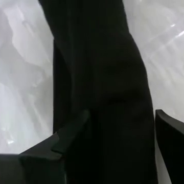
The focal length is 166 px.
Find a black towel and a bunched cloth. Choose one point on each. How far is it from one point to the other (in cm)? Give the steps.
Black towel: at (107, 76), depth ≈ 13.2 cm
Bunched cloth: at (112, 117), depth ≈ 12.4 cm
Offset in the image plane ≈ 3.2 cm
Depth offset = 13.2 - 12.4 = 0.8 cm
Total distance = sqrt(offset in the image plane^2 + depth offset^2) = sqrt(3.2^2 + 0.8^2) = 3.3 cm
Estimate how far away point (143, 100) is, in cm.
12.7
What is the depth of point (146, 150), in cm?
11.7
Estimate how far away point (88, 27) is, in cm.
15.2
